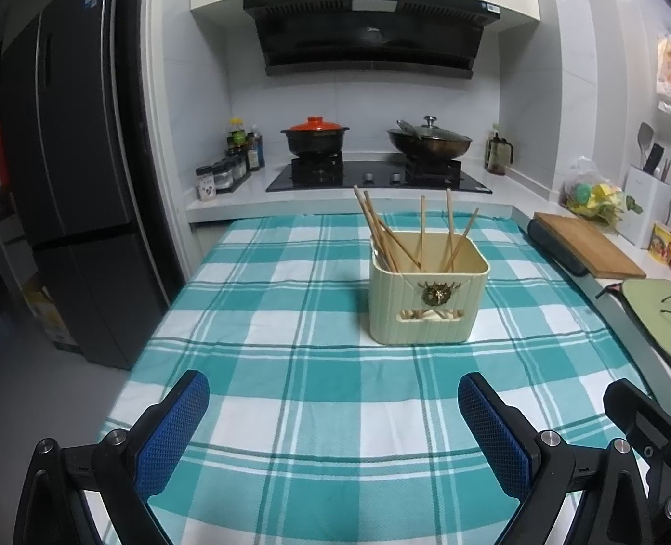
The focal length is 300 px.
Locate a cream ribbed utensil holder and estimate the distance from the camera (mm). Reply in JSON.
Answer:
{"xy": [426, 298], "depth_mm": 370}

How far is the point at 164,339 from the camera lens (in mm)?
436

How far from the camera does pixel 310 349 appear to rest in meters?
0.421

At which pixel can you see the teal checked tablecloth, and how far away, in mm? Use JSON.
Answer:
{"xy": [310, 404], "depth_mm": 340}

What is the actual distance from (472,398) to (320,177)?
982mm

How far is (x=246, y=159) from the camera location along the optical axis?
1.169 meters

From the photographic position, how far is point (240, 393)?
35.4 cm

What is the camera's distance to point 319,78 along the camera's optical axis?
1.113 meters

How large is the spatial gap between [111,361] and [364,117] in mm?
1766

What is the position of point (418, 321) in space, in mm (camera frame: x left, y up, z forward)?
(-115, -66, 395)

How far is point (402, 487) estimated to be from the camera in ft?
0.787

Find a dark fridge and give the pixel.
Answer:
(79,187)

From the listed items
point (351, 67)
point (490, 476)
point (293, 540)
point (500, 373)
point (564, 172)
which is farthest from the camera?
point (351, 67)

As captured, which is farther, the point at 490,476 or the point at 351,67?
the point at 351,67

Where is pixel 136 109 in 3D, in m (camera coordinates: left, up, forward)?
(0.548, 0.466, 0.597)

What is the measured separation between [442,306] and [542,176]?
3.017ft

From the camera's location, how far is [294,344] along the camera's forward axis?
0.429m

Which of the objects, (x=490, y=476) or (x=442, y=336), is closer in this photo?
(x=490, y=476)

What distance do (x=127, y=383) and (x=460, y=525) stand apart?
0.480 metres

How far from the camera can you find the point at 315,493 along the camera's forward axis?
0.788 ft
